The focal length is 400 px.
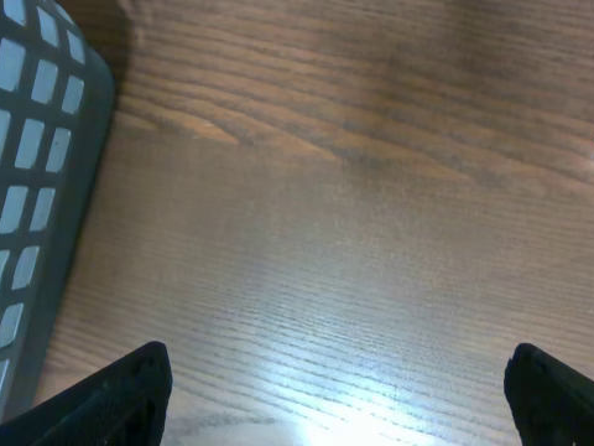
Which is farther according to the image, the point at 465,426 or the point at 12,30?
the point at 465,426

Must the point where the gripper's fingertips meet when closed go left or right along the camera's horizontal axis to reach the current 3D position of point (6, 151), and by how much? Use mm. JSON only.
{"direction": "left", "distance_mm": 153}

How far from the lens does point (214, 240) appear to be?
28.9cm

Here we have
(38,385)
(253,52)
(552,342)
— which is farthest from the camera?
(38,385)

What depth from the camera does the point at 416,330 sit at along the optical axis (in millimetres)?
261

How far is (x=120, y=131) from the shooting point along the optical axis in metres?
0.303

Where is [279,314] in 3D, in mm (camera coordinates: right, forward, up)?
(-12, 280, -63)

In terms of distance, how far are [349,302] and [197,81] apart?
0.188 m

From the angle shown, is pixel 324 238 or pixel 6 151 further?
pixel 324 238

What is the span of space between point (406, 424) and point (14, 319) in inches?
10.09

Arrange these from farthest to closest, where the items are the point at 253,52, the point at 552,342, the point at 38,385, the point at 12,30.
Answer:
the point at 38,385
the point at 253,52
the point at 552,342
the point at 12,30

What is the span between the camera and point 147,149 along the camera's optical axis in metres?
0.299

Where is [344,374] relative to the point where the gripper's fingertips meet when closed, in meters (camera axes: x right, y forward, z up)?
(0.024, 0.176, -0.069)

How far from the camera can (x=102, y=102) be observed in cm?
28.4

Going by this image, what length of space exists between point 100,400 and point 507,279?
24.4cm

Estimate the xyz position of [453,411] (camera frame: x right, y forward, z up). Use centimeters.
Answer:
(10.4, 25.6, -12.5)

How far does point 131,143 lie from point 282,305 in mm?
160

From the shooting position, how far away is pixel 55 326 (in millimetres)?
314

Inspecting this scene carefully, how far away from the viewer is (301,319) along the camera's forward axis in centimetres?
27.7

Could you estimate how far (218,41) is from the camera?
289mm

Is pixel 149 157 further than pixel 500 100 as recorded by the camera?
Yes

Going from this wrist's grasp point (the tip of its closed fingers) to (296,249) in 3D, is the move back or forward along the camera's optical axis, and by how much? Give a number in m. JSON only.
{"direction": "forward", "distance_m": 0.183}

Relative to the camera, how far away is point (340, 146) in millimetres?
271

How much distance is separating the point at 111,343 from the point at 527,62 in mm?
348

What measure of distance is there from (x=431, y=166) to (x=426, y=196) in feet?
0.065

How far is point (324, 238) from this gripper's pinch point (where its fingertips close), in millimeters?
180

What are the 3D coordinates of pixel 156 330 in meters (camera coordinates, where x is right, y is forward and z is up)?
(-0.100, 0.298, -0.077)
